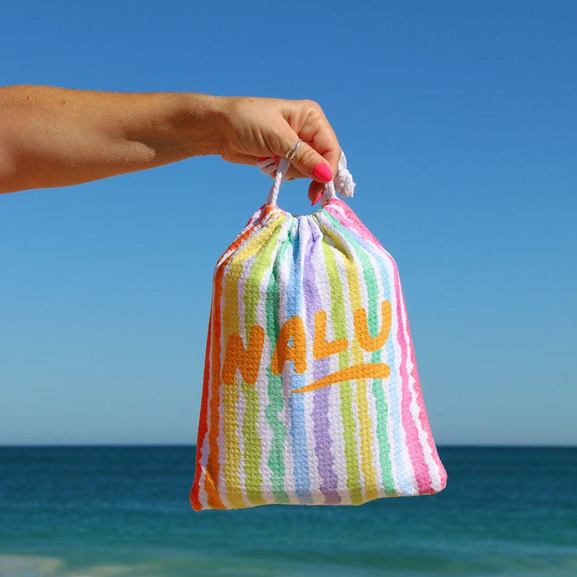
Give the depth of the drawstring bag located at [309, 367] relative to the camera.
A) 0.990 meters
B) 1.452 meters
A) 0.990 meters
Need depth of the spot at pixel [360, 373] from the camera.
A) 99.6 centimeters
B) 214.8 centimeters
A) 99.6 centimeters
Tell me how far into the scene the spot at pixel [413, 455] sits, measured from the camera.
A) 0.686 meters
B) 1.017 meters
B) 1.017 meters
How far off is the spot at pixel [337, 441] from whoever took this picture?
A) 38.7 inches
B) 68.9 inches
A) 38.7 inches
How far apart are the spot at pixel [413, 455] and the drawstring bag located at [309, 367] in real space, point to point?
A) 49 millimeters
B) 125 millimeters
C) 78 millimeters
B) 125 millimeters
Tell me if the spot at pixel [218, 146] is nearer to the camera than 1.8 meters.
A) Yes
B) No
A) Yes
